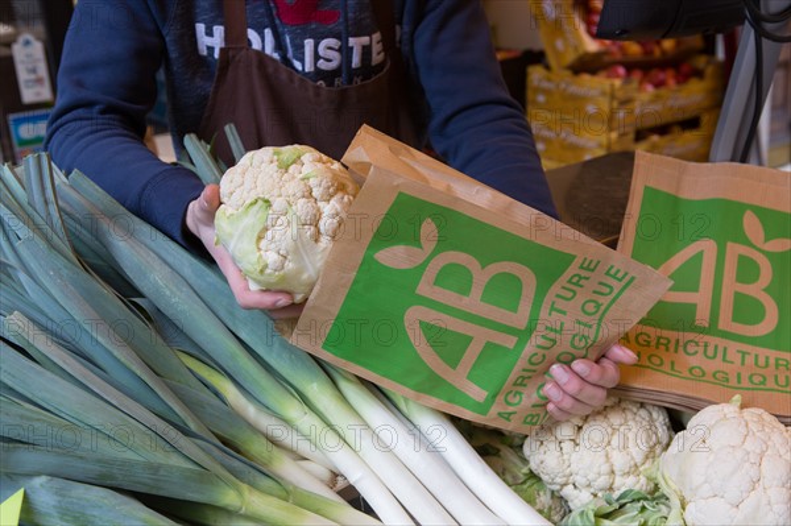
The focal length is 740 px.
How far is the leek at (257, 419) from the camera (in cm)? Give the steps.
Opposite edges: (176, 350), (336, 473)
Physical size ~ 25.2 cm
Size in the image = sqrt((336 - 176)**2 + (473 - 350)**2) = 202 px
Distance = focal length * physical size / size in the image = 740 * 25.2 / 202 = 92.3 cm
